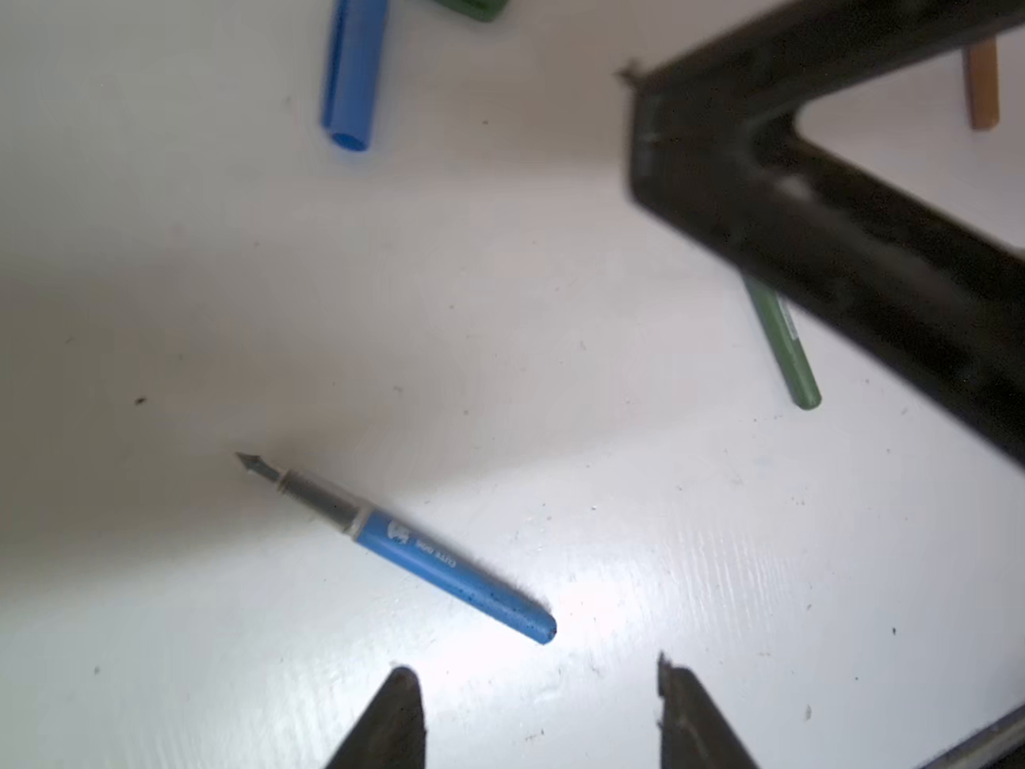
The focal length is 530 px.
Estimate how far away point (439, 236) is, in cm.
19.4
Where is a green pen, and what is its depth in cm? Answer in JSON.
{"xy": [784, 351], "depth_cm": 22.8}
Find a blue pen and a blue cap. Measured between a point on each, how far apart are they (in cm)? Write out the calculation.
Blue pen: at (399, 545), depth ≈ 18.1 cm
Blue cap: at (354, 54), depth ≈ 17.7 cm
Gap in the image plane ≈ 15.5 cm
Depth gap = 18.1 - 17.7 = 0.4 cm
Straight-line distance = √(gap in the image plane² + depth gap²) = √(15.5² + 0.4²) = 15.5 cm
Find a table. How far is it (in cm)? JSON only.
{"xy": [31, 252], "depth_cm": 16.0}
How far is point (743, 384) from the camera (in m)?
0.23
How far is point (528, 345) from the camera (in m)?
0.20
